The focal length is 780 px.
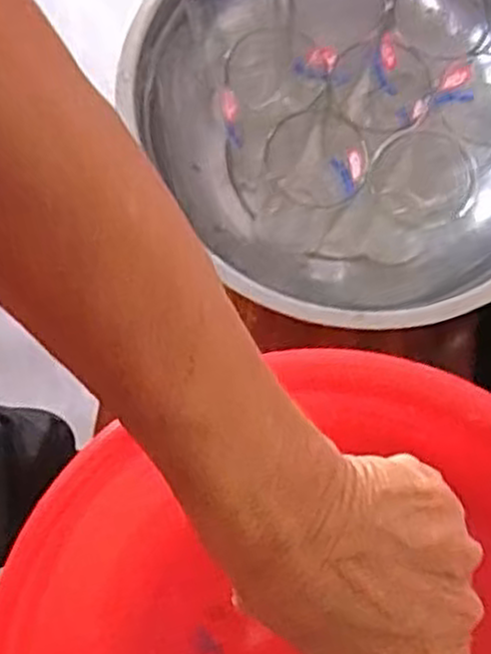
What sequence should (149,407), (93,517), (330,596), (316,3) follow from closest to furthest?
(149,407)
(330,596)
(93,517)
(316,3)

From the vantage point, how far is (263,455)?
0.755 feet

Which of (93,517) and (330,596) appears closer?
(330,596)

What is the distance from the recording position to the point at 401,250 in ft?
1.596

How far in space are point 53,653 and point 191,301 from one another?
0.228m

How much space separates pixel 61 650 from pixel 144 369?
21.8cm

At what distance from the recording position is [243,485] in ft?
0.729

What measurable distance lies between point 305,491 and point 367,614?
4.5 cm

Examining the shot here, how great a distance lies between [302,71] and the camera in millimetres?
472

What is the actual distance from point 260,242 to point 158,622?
0.234 metres

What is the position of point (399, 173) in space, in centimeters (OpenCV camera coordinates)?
(9.3, -9.1, 48.8)

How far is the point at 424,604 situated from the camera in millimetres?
246

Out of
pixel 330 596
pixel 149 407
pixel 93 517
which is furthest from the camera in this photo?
pixel 93 517

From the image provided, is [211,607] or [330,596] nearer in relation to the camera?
[330,596]

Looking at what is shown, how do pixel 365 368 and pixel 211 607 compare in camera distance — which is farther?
pixel 211 607

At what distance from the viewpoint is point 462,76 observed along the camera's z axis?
1.460 ft

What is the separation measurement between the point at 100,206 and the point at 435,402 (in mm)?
243

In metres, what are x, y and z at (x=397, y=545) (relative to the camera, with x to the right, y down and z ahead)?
(0.049, 0.071, 0.248)

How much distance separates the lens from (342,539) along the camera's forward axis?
24.1 cm

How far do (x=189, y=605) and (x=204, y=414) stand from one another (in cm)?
24.3

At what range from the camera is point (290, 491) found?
0.235 m

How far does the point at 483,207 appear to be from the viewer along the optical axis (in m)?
0.480

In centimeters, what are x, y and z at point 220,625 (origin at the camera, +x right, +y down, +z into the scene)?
(-1.4, 16.4, 41.6)
